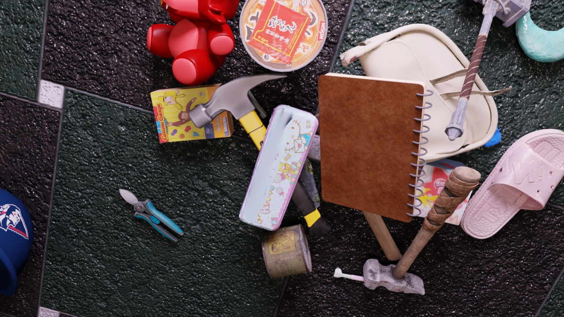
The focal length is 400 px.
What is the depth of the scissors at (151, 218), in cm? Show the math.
Opposite edges: (120, 188), (177, 241)
True size across the view ≈ 15.2 cm
Apparent size = √((177 - 120)² + (241 - 188)²) = 78 px
Distance = focal length · true size / apparent size = 400 · 15.2 / 78 = 77.9 cm
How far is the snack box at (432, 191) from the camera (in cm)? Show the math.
Opposite edges: (459, 161), (445, 222)
True size across the view ≈ 10.8 cm
Apparent size = √((459 - 445)² + (222 - 161)²) = 63 px
Distance = focal length · true size / apparent size = 400 · 10.8 / 63 = 68.6 cm
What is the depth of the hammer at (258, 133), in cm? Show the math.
Opposite edges: (263, 74), (311, 234)
True size across the view ≈ 28.9 cm
Apparent size = √((311 - 263)² + (234 - 74)²) = 167 px
Distance = focal length · true size / apparent size = 400 · 28.9 / 167 = 69.2 cm
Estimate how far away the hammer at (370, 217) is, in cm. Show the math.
Opposite edges: (312, 144), (400, 258)
True size across the view ≈ 26.1 cm
Apparent size = √((400 - 312)² + (258 - 144)²) = 144 px
Distance = focal length · true size / apparent size = 400 · 26.1 / 144 = 72.5 cm
